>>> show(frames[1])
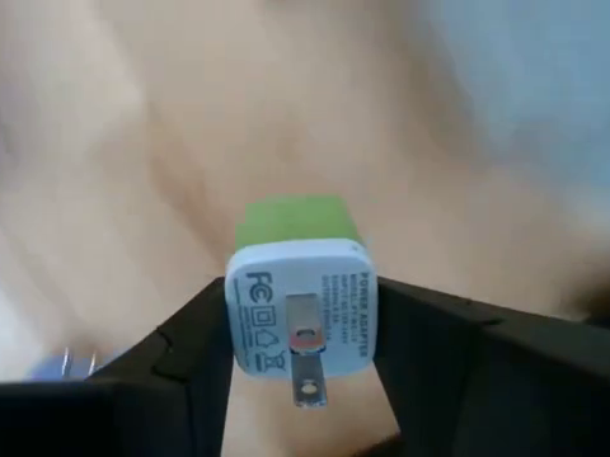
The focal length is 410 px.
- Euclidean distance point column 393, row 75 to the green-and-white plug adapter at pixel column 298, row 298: 5.4 inches.
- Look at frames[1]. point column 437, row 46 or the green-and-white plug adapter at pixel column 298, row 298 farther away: Point column 437, row 46.
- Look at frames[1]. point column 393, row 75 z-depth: 7.4 inches.
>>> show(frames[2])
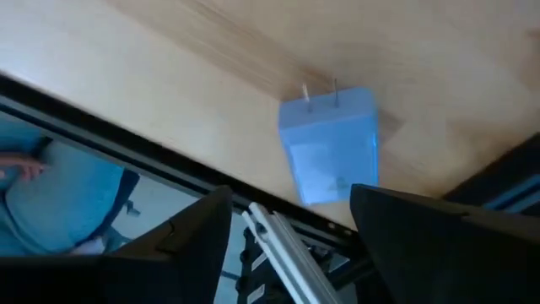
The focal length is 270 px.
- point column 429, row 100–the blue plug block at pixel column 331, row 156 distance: 2.4 inches.
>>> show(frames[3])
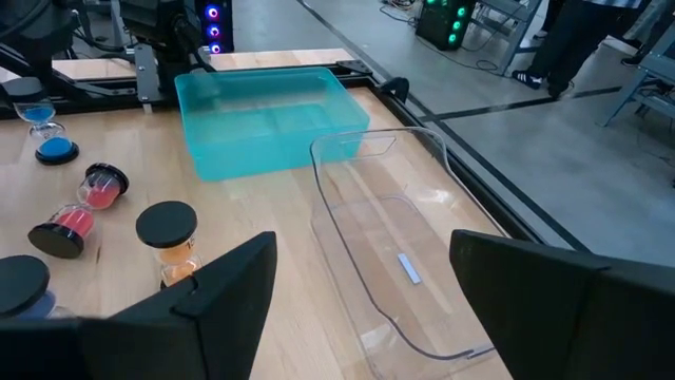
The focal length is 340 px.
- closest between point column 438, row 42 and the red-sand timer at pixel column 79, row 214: The red-sand timer at pixel column 79, row 214.
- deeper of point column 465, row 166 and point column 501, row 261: Point column 465, row 166.
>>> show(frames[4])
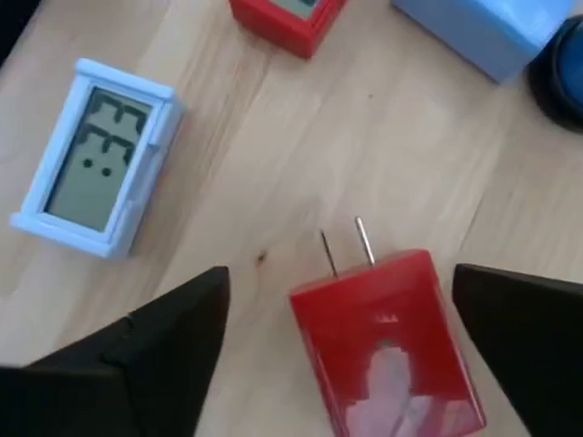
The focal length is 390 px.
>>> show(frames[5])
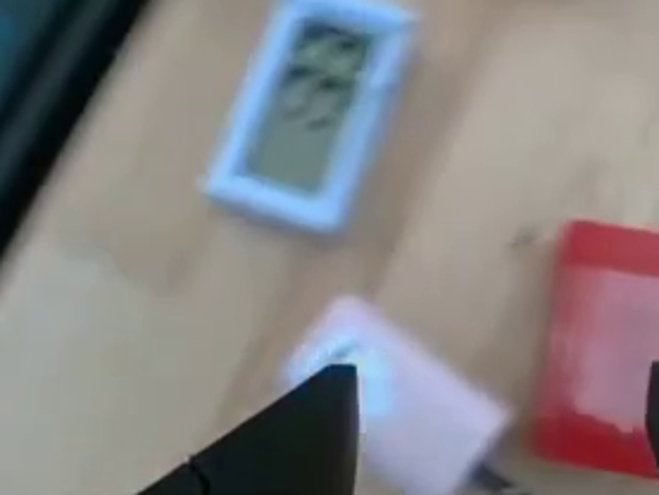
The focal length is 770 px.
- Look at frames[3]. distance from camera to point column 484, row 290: 3.5 inches.
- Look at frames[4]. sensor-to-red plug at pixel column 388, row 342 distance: 4.5 inches.
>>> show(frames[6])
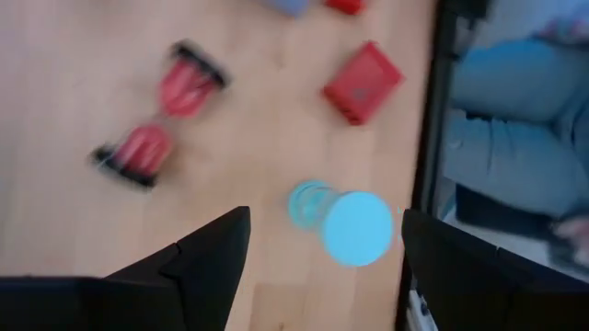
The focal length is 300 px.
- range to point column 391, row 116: 11.2 inches.
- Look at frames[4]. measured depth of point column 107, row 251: 5.2 inches.
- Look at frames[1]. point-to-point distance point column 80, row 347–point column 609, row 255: 10.5 inches.
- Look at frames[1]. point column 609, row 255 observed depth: 8.3 inches.
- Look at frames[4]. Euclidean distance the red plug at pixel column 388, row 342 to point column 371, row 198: 2.1 inches.
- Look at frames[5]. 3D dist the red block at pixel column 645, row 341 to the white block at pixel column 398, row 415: 2.3 inches.
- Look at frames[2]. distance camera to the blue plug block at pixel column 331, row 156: 5.3 inches.
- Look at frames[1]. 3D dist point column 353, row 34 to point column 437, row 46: 1.5 inches.
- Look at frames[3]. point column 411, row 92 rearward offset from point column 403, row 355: 89.0 inches.
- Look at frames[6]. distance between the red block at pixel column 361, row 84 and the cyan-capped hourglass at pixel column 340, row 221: 5.0 inches.
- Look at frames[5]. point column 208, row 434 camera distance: 8.0 inches.
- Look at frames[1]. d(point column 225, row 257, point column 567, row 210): 6.4 inches.
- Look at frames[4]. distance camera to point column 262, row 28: 5.9 inches.
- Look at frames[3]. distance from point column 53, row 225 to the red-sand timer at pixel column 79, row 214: 1.1 inches.
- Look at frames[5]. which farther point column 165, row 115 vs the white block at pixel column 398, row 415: Point column 165, row 115.
